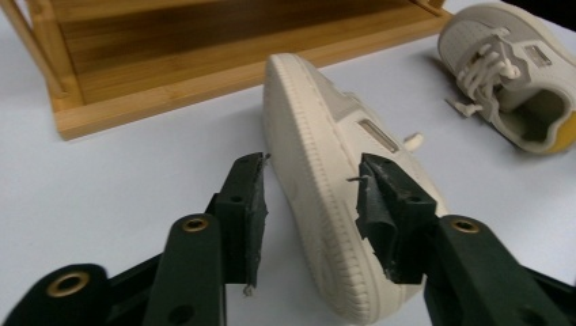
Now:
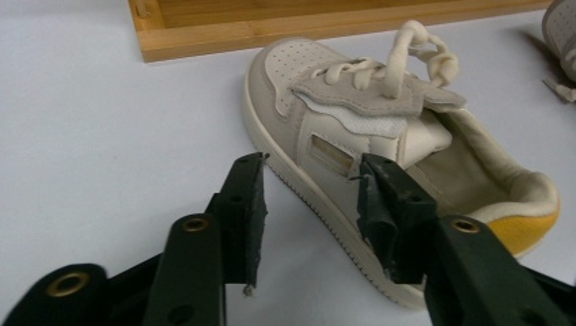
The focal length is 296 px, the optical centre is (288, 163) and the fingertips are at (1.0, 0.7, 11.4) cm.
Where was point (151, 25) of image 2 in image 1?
[69, 103]
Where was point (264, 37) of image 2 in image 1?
[180, 99]
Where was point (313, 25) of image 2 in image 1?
[228, 80]
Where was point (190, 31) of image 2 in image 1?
[108, 105]
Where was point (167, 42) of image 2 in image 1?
[84, 119]
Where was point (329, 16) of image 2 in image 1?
[243, 69]
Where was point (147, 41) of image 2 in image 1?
[64, 121]
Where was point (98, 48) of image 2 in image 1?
[16, 134]
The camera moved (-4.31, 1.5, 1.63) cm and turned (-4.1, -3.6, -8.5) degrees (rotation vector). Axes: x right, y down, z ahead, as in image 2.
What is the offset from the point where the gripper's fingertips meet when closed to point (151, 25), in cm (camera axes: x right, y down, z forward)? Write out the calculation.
Same point in image 1: (69, 103)
Lens distortion: small
Corrected for the turn = (69, 103) rotated by (4.1, 3.6, 8.5) degrees = (105, 54)
Disparity in x = 105 - 151 = -46 px
Pixels from centre = 105 - 288 = -183 px
Depth = (focal length * move right - pixels from centre * move ahead) / disparity = (296 * (-4.31) - (-183) * 1.63) / (-46) = (-1275.76 - (-298.29)) / (-46) = -977.47 / (-46) = 21.2 cm
Right of the camera: about -9.9 cm
Down from the camera: about -10.1 cm
From the fingertips = (right, down, depth) - fingertips = (-9.9, -10.1, 21.2) - (1.0, 0.7, 11.4) = (-10.9, -10.8, 9.8) cm
Would the fingertips close on that exact spot? no
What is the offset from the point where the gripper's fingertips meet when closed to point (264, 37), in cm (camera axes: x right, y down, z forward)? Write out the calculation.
Same point in image 1: (180, 99)
Lens distortion: small
Corrected for the turn = (180, 99) rotated by (4.1, 3.6, 8.5) degrees = (211, 64)
Disparity in x = 211 - 264 = -53 px
Pixels from centre = 211 - 288 = -77 px
Depth = (focal length * move right - pixels from centre * move ahead) / disparity = (296 * (-4.31) - (-77) * 1.63) / (-53) = (-1275.76 - (-125.51)) / (-53) = -1150.25 / (-53) = 21.7 cm
Right of the camera = (x - centre x) * depth / focal length = (264 - 288) * 21.7 / 296 = -1.8 cm
Down from the camera = (y - centre y) * depth / focal length = (37 - 163) * 21.7 / 296 = -9.2 cm
From the fingertips = (right, down, depth) - fingertips = (-1.8, -9.2, 21.7) - (1.0, 0.7, 11.4) = (-2.8, -9.9, 10.3) cm
Would the fingertips close on that exact spot? no
